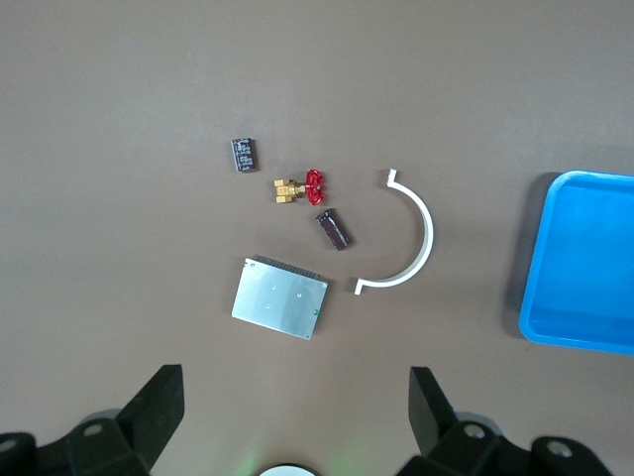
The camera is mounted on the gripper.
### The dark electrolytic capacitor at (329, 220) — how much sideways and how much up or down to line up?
2cm to the right / 6cm up

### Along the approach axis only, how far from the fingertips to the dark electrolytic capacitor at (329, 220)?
around 42cm

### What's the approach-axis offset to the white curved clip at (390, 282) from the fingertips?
around 42cm

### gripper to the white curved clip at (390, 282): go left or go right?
right

